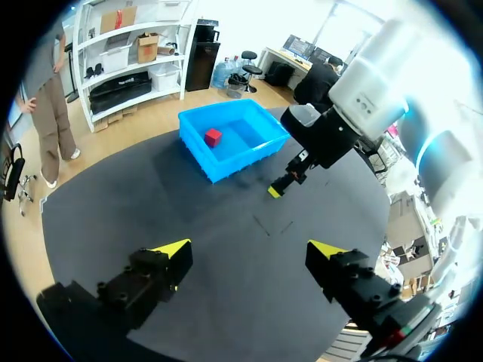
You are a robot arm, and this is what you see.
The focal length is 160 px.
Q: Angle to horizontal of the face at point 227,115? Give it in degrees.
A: around 85°
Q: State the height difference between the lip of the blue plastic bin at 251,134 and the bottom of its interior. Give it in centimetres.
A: around 6.8 cm
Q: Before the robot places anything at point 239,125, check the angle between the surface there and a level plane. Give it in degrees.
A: around 3°
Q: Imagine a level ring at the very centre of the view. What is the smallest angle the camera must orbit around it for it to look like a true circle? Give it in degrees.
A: around 36°
